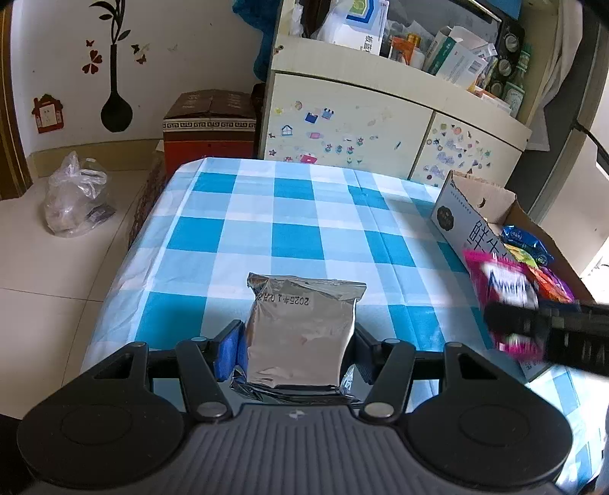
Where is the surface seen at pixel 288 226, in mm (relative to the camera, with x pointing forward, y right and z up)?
(320, -9, 40)

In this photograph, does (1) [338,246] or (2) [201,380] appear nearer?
(2) [201,380]

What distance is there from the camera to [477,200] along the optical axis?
37.9 centimetres

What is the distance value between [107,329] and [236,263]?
0.447ft

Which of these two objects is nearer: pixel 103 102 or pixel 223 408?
pixel 223 408

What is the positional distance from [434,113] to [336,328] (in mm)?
435

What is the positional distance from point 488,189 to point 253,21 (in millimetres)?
730

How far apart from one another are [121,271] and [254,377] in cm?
20.5

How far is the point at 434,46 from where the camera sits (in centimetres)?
32.4

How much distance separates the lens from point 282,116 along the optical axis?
385mm

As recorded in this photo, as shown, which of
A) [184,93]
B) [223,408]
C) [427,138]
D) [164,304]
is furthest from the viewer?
[184,93]

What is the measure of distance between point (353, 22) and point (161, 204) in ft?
1.243

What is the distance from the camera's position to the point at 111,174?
834 millimetres

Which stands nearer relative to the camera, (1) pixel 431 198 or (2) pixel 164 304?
(2) pixel 164 304

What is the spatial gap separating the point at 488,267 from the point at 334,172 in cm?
31.9

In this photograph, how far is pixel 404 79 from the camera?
345 mm

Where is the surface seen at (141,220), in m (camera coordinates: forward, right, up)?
(0.652, -0.400, 0.106)

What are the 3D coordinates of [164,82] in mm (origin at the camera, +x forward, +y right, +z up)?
(682, -410, 556)

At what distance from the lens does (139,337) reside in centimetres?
19.5

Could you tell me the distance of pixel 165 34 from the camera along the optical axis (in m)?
0.569

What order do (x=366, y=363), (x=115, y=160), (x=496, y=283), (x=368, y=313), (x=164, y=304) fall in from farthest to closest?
(x=115, y=160) → (x=368, y=313) → (x=164, y=304) → (x=496, y=283) → (x=366, y=363)

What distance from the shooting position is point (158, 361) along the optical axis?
8.6 centimetres

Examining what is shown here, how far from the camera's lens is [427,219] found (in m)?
0.390
